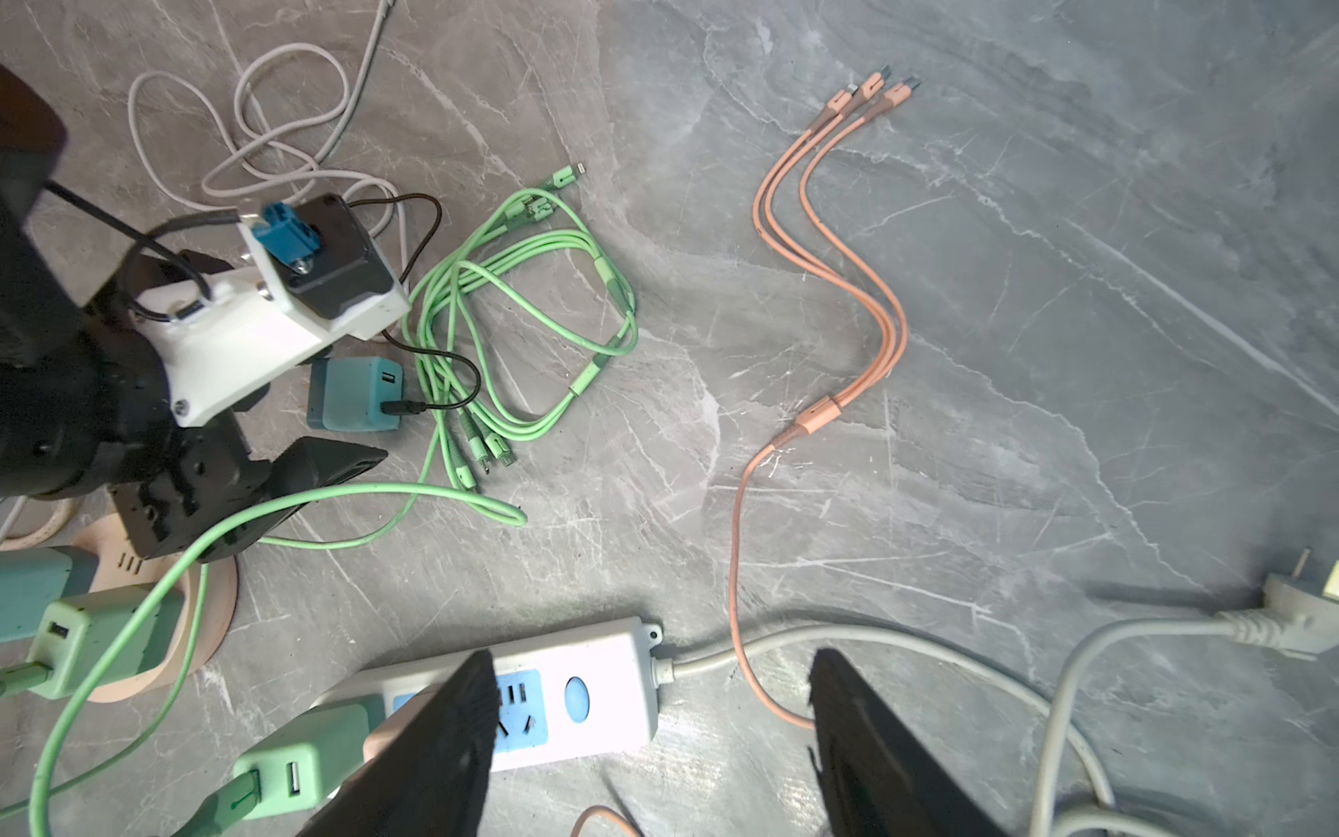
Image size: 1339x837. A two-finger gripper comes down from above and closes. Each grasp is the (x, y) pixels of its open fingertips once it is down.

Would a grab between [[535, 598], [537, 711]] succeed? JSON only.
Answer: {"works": false, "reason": "finger_hits_object"}

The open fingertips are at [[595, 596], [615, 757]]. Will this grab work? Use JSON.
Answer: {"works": true}

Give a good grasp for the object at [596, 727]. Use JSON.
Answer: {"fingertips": [[684, 618], [703, 705]]}

